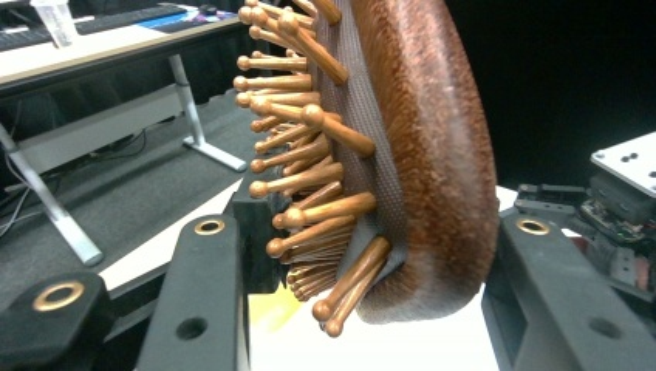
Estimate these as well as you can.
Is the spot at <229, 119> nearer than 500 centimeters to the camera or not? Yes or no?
yes
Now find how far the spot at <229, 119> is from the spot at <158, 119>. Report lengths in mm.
577
